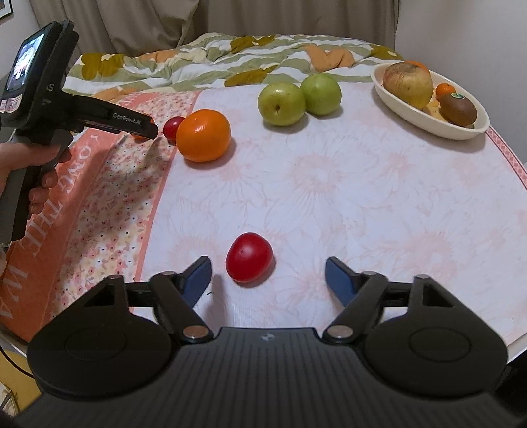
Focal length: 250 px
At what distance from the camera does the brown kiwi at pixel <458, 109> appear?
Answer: 24.4 centimeters
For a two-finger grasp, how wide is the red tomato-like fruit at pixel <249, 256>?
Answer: 2.9 centimeters
